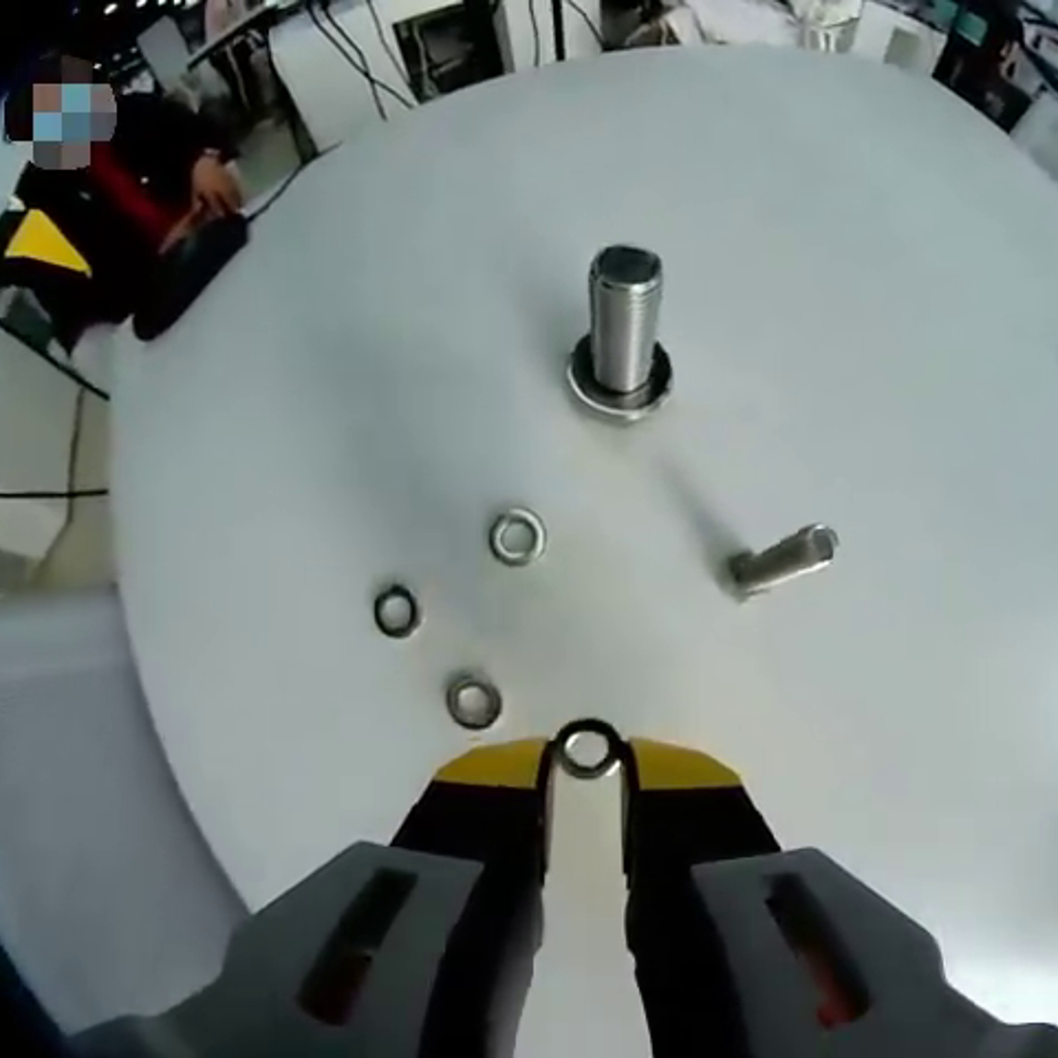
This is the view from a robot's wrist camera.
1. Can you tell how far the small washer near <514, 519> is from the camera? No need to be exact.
The small washer near <514, 519> sits about 16 cm away.
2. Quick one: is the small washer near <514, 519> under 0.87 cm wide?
No
